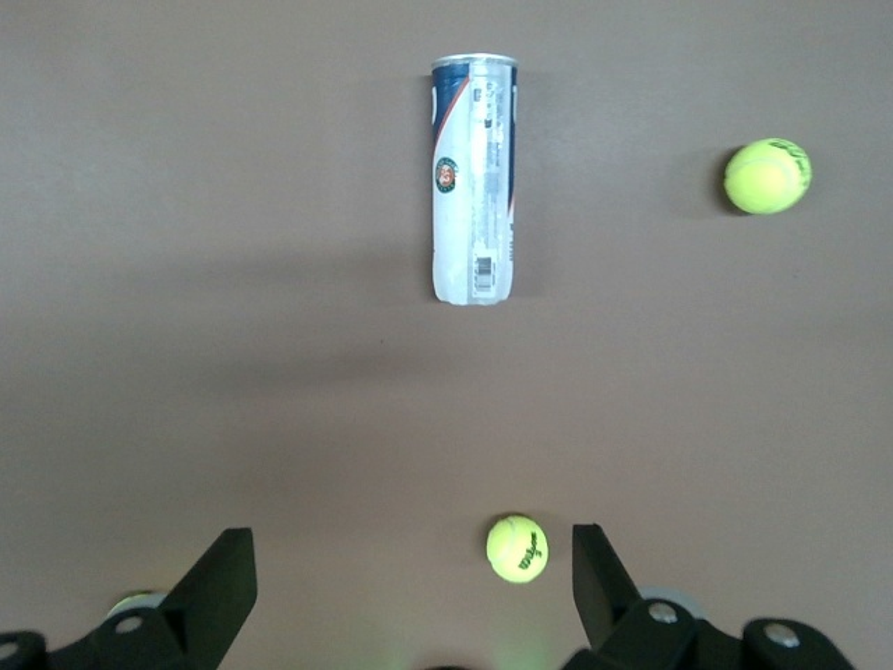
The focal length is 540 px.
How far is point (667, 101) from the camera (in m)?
0.503
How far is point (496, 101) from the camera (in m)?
0.441
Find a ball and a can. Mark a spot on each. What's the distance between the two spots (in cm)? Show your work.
Ball: pixel (770, 173), depth ≈ 46.8 cm
Can: pixel (476, 84), depth ≈ 43.5 cm
Gap in the image plane ≈ 26.6 cm
Depth gap = 46.8 - 43.5 = 3.3 cm
Straight-line distance = √(gap in the image plane² + depth gap²) = √(26.6² + 3.3²) = 26.8 cm
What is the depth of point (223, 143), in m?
0.518
